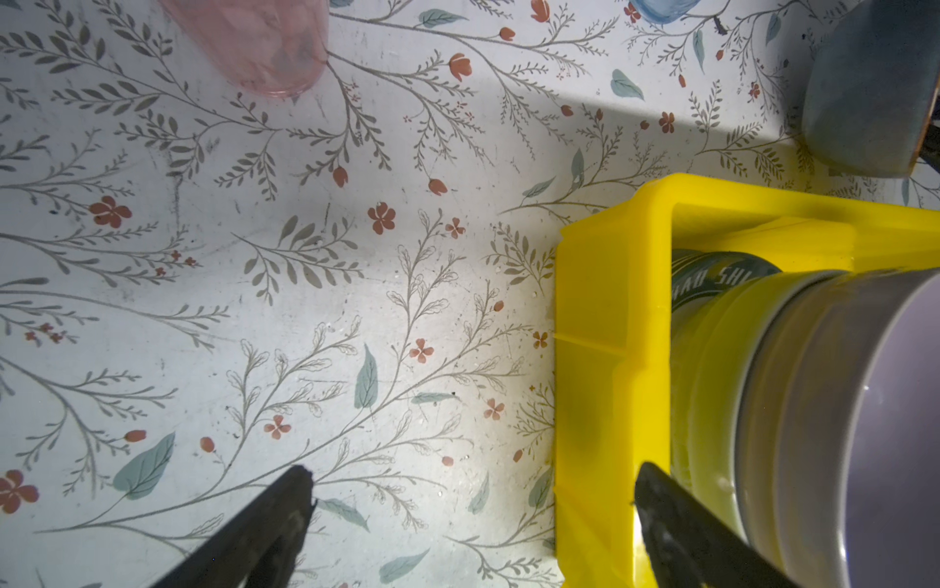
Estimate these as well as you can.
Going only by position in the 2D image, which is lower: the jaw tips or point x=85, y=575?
point x=85, y=575
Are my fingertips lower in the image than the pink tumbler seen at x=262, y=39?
yes
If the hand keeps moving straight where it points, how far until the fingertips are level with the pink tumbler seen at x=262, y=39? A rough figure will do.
6 in
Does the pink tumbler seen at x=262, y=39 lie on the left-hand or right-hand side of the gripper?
left
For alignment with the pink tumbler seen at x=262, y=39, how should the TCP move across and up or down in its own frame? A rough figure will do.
4 in left, 5 in up
